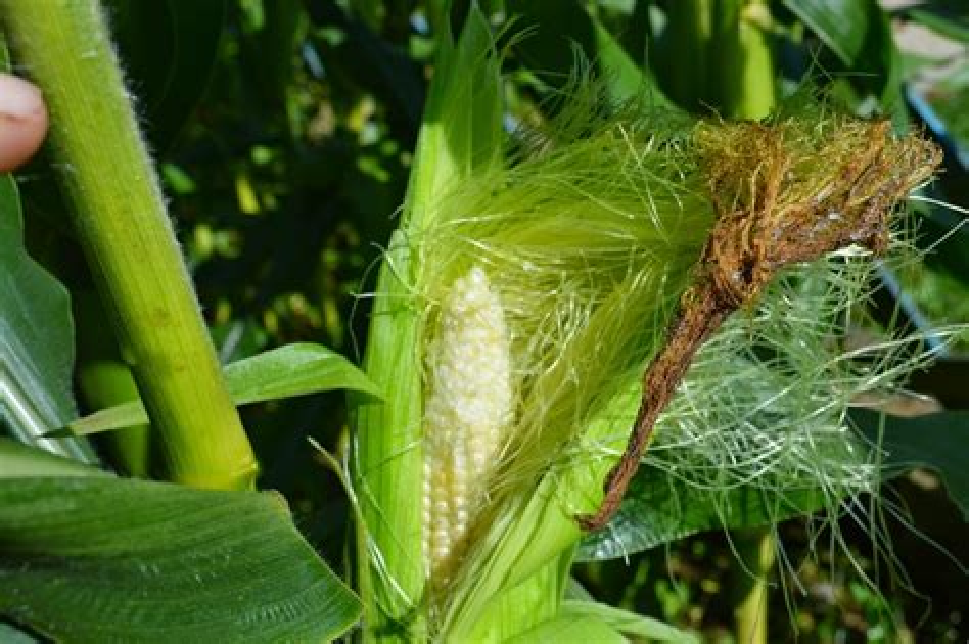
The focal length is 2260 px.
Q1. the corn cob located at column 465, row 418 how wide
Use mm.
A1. Around 21 mm, I'd say.

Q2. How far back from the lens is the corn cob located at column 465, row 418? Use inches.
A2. The depth is 23.6 in.

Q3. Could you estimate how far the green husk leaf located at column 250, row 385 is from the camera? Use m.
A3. It's roughly 0.542 m from the lens.

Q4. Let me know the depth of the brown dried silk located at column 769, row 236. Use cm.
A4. Its depth is about 54.1 cm.

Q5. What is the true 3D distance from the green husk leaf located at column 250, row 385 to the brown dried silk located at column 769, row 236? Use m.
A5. Roughly 0.130 m in a straight line.

